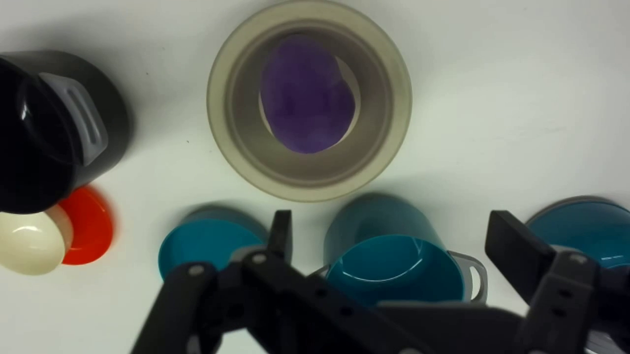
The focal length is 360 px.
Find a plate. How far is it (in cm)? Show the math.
Position in the image: (309, 193)
Opposite edges: (206, 101), (412, 101)
Size in pixels = 412 - 206 = 206 px
Physical size ≈ 14.5 cm
Depth = focal length · physical size / size in pixels = 360 · 14.5 / 206 = 25.3 cm
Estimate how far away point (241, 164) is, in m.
0.263
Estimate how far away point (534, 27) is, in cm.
28.3
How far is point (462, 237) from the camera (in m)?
0.357
